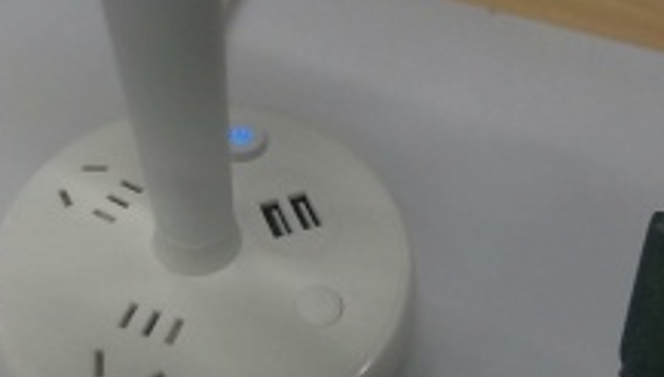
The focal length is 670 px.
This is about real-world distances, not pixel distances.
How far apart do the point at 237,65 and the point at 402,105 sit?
7.0 cm

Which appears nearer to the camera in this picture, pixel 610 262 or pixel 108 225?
pixel 108 225

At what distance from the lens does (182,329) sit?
159 mm

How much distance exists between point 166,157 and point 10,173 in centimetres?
11.6

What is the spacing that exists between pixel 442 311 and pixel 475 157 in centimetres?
6.9

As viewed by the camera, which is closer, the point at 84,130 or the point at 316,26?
the point at 84,130

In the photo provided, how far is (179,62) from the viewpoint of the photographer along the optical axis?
12.4cm

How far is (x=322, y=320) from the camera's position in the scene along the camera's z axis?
16.5 cm

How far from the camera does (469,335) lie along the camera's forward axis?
0.659 ft

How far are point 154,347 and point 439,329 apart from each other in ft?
0.283

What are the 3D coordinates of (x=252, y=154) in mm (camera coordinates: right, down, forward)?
(-24, -10, 198)

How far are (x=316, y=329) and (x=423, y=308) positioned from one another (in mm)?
53

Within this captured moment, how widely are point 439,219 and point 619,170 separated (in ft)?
0.234

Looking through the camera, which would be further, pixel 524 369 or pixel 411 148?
pixel 411 148

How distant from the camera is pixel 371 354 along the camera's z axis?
0.161 metres

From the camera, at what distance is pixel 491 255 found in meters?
0.222

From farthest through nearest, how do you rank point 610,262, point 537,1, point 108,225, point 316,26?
point 537,1 → point 316,26 → point 610,262 → point 108,225

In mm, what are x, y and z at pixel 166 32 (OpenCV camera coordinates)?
(-30, -28, 118)

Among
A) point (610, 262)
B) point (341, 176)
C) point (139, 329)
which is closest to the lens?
point (139, 329)

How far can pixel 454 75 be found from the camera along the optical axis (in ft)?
0.927

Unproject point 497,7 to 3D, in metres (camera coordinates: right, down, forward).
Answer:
(0.082, -0.091, 0.353)

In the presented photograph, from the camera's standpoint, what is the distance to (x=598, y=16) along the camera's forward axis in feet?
1.158

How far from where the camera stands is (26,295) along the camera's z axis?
0.162 m
